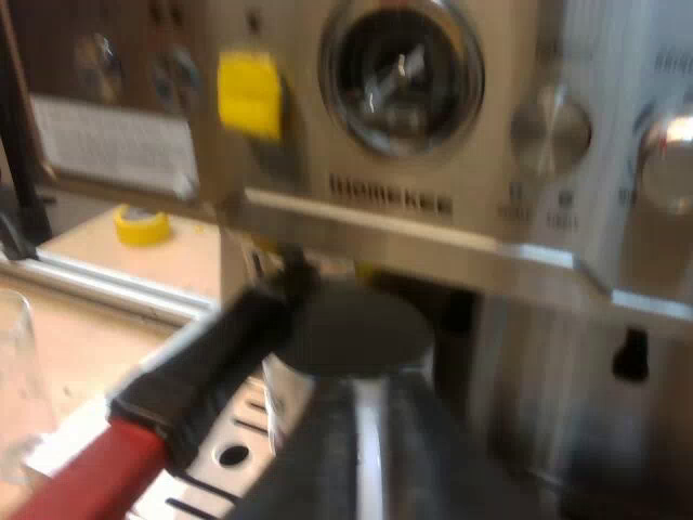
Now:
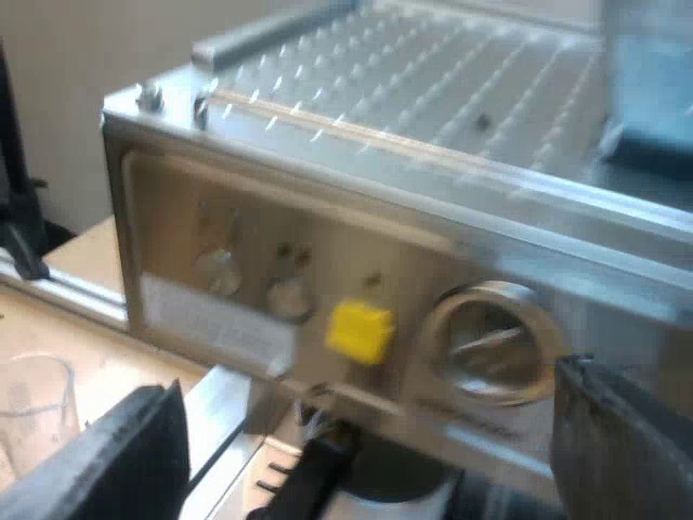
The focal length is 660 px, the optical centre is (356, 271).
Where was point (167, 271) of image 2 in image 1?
[53, 85]
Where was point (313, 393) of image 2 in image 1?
[227, 213]
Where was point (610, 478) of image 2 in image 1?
on the gripper
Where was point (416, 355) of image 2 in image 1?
[321, 119]
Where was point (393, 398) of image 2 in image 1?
[309, 189]
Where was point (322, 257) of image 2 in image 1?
[198, 7]
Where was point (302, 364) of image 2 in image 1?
[207, 171]
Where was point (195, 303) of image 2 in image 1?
[86, 119]
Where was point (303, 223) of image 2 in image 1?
out of view
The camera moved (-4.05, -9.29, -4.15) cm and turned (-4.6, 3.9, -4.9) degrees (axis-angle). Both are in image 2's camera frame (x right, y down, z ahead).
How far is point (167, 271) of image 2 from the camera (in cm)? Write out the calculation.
Same point in image 1: (53, 85)
Lens distortion: small
Without the rotation = (53, 85) rotated by (4.6, -3.9, 4.9) degrees = (8, -10)
Parallax in y = -10 - 271 = -281 px
Pixels from centre = -10 - 271 = -281 px
Depth = (focal length * move down - pixels from centre * move ahead) / parallax = (660 * (-9.29) - (-281) * (-4.15)) / (-281) = (-6131.4 - 1166.15) / (-281) = -7297.55 / (-281) = 26.0 cm
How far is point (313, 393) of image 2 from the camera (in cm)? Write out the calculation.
Same point in image 1: (227, 213)
Lens distortion: small
Without the rotation = (227, 213) rotated by (4.6, -3.9, 4.9) degrees = (186, 145)
Parallax in y = 145 - 393 = -248 px
Pixels from centre = 145 - 271 = -126 px
Depth = (focal length * move down - pixels from centre * move ahead) / parallax = (660 * (-9.29) - (-126) * (-4.15)) / (-248) = (-6131.4 - 522.9) / (-248) = -6654.3 / (-248) = 26.8 cm
